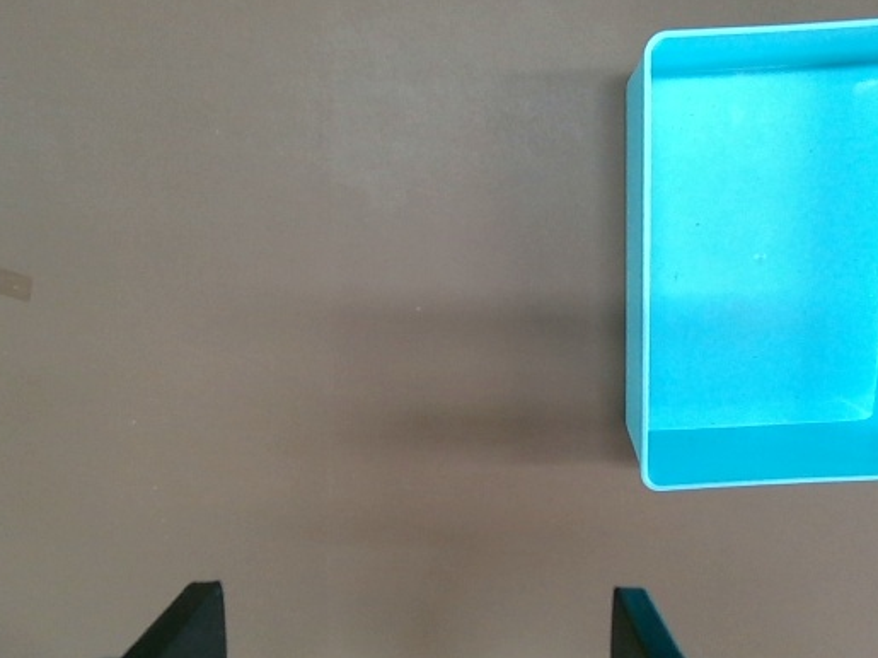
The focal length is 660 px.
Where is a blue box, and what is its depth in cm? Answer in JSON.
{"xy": [769, 242], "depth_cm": 54.9}
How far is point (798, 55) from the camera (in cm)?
48.4
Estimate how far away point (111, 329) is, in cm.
57.9
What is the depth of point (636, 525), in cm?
61.5
